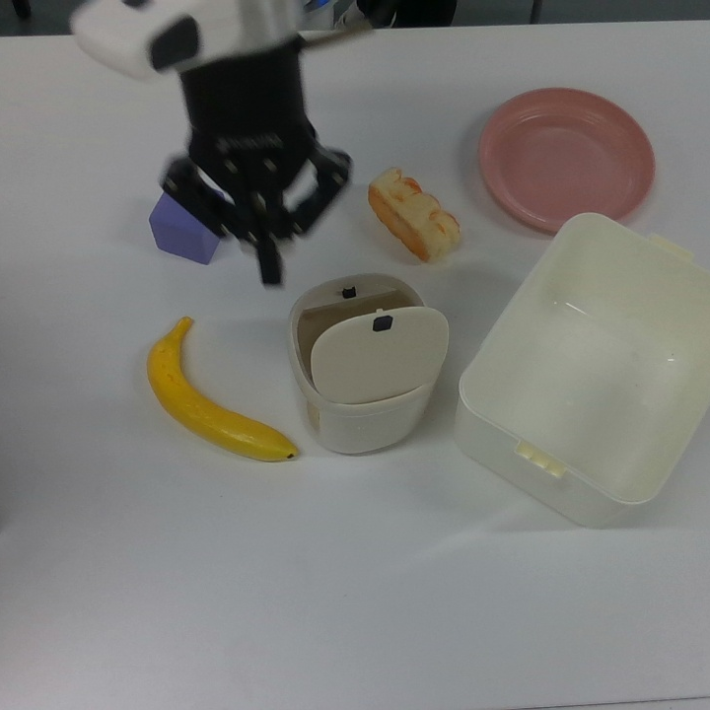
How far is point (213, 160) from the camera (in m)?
0.564
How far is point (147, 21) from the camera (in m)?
0.454
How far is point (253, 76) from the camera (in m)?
0.500
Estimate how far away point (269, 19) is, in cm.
48.0
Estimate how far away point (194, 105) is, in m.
0.523
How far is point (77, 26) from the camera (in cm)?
48.0
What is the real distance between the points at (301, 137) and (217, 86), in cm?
6.7
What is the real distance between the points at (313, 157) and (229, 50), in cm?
9.1
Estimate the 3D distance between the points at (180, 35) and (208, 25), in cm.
1.6
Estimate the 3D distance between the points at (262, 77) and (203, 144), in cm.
7.3
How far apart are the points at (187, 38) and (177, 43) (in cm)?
0.7
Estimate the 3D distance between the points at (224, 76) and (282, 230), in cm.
12.3
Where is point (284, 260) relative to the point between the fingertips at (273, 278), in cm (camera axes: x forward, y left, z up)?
-1.9, -0.9, 1.1
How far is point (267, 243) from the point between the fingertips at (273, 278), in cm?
3.7
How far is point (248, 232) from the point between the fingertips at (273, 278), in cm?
5.0
